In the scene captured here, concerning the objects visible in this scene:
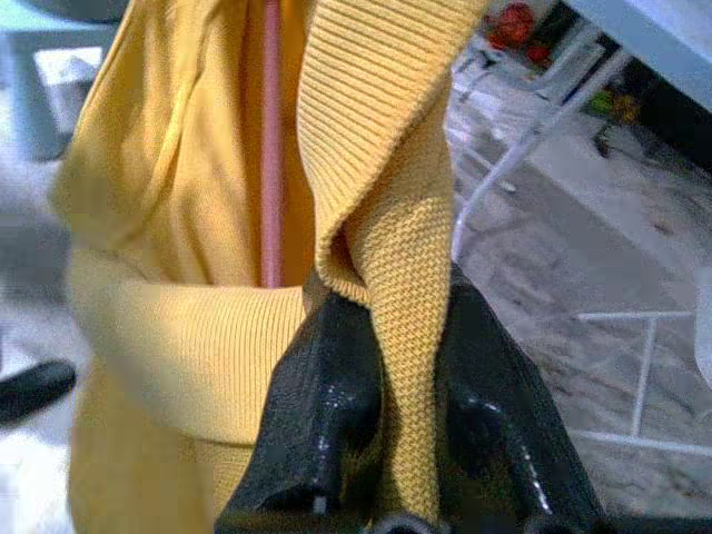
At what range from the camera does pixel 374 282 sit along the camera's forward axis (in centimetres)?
6.6

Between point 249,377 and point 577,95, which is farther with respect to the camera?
point 577,95

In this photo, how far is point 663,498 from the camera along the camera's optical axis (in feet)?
3.367

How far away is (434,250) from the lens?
0.211 ft

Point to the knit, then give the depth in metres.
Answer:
(406, 366), 0.062 metres

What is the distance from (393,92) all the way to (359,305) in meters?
0.031

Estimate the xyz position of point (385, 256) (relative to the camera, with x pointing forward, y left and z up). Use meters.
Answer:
(0.064, -0.004, 0.001)

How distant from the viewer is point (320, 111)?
7.1 cm

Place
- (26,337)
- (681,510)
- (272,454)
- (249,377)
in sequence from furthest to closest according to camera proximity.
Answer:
(681,510) → (26,337) → (249,377) → (272,454)

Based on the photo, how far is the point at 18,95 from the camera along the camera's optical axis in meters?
0.855

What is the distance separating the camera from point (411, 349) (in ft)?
0.205

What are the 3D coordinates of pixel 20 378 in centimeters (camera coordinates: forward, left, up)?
(71.1, 52.1, -18.3)

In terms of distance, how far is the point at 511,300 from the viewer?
1173mm

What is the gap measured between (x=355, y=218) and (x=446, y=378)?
0.026m

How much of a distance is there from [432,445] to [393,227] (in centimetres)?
3.1

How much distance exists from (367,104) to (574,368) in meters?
1.229

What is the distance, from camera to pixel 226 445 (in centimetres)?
9.4
